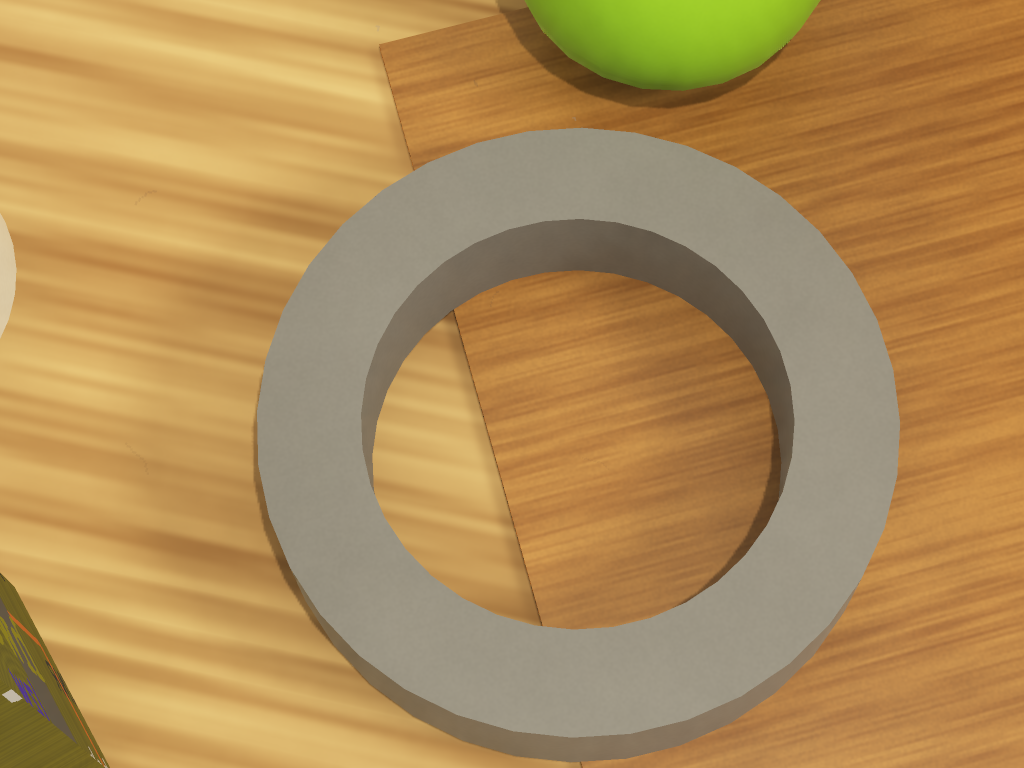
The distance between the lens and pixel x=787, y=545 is 14 in.
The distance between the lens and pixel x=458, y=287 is 16 in.
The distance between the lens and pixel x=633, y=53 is 15 in.
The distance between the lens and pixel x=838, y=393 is 15 in.
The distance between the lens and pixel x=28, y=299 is 16 in.
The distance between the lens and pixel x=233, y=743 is 15 in.
